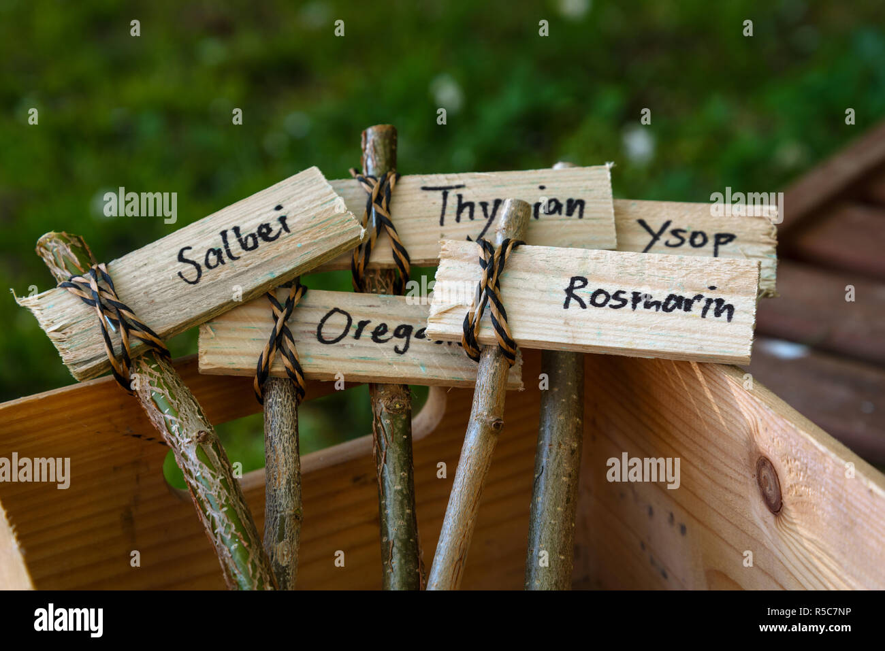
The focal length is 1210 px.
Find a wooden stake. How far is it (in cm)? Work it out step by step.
Position in the image: (390, 422)
Opposite edges: (376, 124), (401, 588)
Apparent size = √((401 − 376)² + (588 − 124)²) = 465 px
Physical size ≈ 21.9 cm
Depth = focal length × physical size / apparent size = 1210 × 21.9 / 465 = 57.0 cm
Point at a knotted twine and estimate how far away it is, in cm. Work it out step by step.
Position in the image: (492, 297)
Opposite edges: (478, 361), (491, 243)
Apparent size = √((491 − 478)² + (361 − 243)²) = 119 px
Physical size ≈ 5.3 cm
Depth = focal length × physical size / apparent size = 1210 × 5.3 / 119 = 53.9 cm
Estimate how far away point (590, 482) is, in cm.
69.2
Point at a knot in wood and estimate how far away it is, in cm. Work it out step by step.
Position in the image: (768, 485)
Opposite edges: (760, 456), (777, 512)
Apparent size = √((777 − 760)² + (512 − 456)²) = 59 px
Physical size ≈ 2.6 cm
Depth = focal length × physical size / apparent size = 1210 × 2.6 / 59 = 53.3 cm
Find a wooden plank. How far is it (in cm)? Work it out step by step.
Position in the image: (211, 268)
Opposite edges: (52, 339), (344, 205)
Apparent size = √((344 − 52)² + (339 − 205)²) = 321 px
Physical size ≈ 15.0 cm
Depth = focal length × physical size / apparent size = 1210 × 15.0 / 321 = 56.5 cm
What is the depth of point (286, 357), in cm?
55.6
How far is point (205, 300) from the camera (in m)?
0.556
